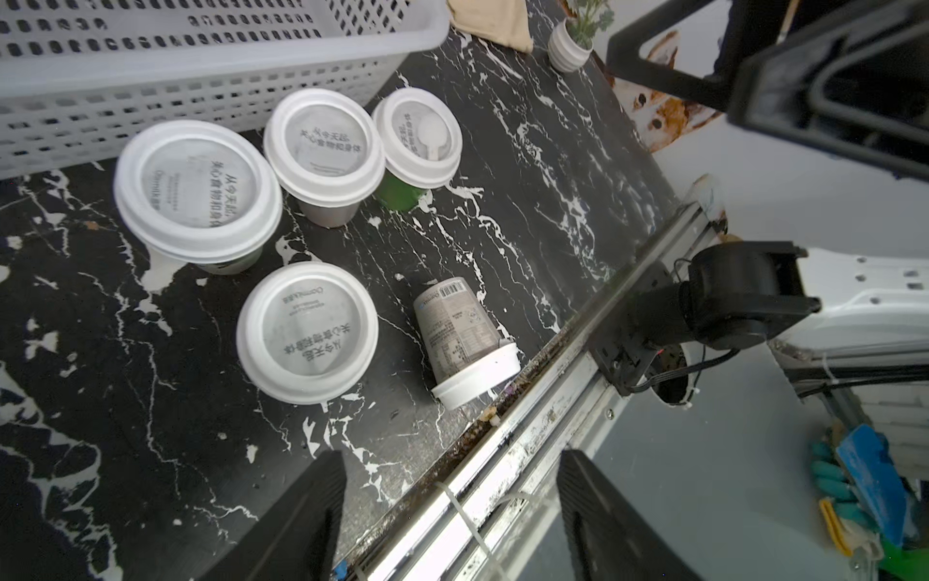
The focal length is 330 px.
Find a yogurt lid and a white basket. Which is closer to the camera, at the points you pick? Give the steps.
Yogurt lid: at (307, 317), depth ≈ 17.7 cm
White basket: at (108, 67), depth ≈ 13.6 cm
Comparison: 13.6 < 17.7
Closer to the camera: white basket
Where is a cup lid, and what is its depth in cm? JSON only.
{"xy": [417, 124], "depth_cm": 24.4}
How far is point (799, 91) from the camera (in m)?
0.08
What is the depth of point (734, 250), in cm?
30.2
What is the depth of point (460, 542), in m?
0.25
